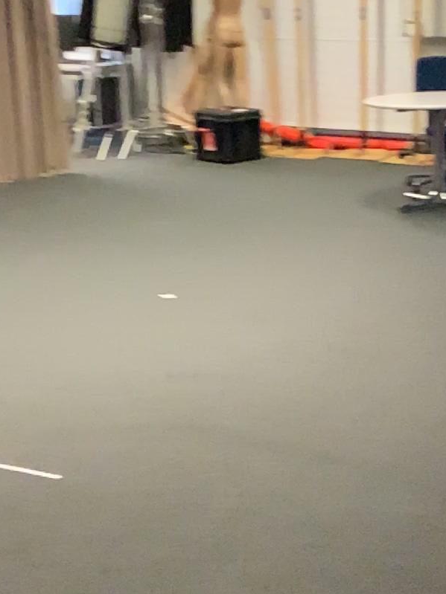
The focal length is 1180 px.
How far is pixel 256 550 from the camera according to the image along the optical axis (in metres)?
3.23

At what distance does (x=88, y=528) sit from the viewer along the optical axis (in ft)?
11.1

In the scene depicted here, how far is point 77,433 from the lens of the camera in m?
4.09

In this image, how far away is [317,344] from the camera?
4.95 meters

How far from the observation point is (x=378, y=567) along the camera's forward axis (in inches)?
122
